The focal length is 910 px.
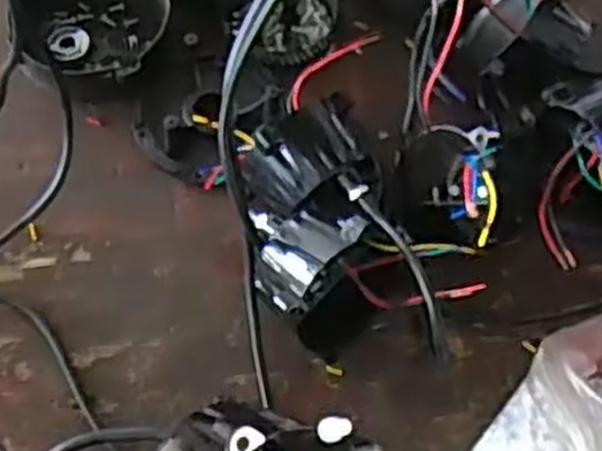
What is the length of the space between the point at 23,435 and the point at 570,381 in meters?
0.376

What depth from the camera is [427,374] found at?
69.8 cm

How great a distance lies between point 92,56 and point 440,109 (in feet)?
1.021

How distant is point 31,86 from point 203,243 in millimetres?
208

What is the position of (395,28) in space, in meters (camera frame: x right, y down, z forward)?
(0.083, -0.181, 0.849)

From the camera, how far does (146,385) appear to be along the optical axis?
0.675 m

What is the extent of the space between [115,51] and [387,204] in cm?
28.2

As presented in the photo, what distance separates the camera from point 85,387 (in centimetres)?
66.4

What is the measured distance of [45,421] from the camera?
0.653m

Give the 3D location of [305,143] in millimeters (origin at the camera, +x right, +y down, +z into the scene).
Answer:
(1, -61, 679)

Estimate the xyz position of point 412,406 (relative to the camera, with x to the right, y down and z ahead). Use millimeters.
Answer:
(79, 134, 691)

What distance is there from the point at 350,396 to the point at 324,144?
0.188 meters

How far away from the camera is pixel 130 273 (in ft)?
2.340

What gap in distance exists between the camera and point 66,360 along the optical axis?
2.192ft

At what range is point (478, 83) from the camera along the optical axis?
0.808 metres

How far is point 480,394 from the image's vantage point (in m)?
0.694

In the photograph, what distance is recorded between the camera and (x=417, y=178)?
756mm

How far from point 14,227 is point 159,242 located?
117mm
